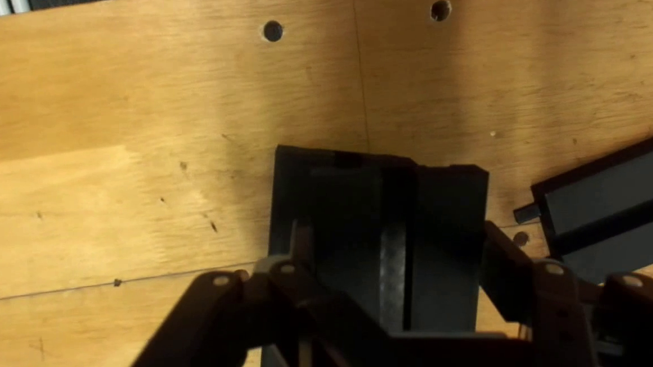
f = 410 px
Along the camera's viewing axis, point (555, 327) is 3.6 inches out.
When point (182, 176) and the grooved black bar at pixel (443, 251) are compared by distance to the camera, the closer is the grooved black bar at pixel (443, 251).
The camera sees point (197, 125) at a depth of 8.2 inches.
